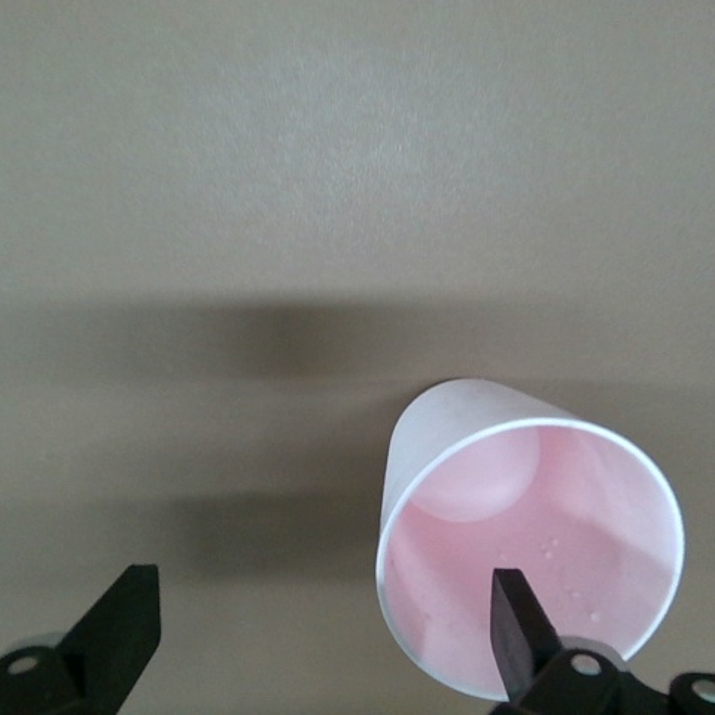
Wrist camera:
* **fingertip plane to the pink cup @ (x=499, y=480):** 5.4 cm.
* **the pink cup @ (x=499, y=480) L/R:** Right.
